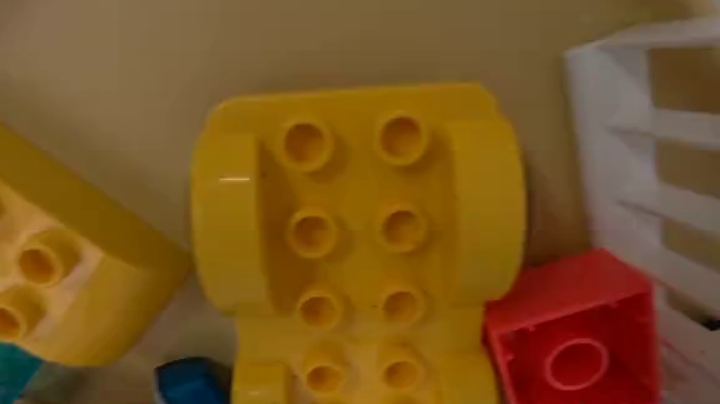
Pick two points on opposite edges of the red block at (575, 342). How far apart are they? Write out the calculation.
Actual size: about 3.3 cm
Edge pixels: (495, 365), (655, 320)
Size in the image = sqrt((655 - 495)^2 + (365 - 320)^2) = 166 px
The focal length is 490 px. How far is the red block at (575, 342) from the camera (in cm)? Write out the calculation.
Distance from the camera = focal length * actual size / size in the image = 490 * 3.3 / 166 = 9.7 cm
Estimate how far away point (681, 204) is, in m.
0.09
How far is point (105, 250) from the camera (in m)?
0.10
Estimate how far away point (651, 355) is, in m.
0.10
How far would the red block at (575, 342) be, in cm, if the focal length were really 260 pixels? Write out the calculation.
Distance from the camera = focal length * actual size / size in the image = 260 * 3.3 / 166 = 5.2 cm
